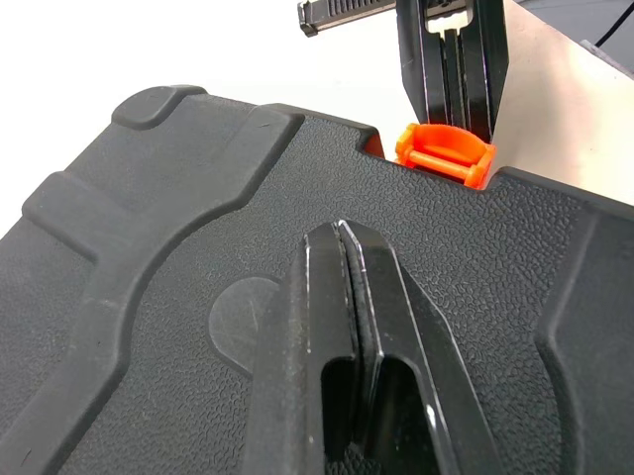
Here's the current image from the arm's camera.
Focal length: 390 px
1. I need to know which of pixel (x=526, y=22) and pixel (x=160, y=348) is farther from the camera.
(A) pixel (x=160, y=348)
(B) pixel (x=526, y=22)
B
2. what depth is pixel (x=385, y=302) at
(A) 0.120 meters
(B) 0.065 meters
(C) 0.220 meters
B
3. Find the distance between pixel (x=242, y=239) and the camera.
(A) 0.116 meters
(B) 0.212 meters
A
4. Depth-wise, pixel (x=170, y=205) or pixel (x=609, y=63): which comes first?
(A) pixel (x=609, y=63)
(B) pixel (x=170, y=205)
B
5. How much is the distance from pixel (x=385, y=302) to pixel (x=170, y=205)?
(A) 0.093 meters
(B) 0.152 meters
A
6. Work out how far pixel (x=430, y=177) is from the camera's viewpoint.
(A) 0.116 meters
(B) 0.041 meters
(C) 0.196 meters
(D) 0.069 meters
A
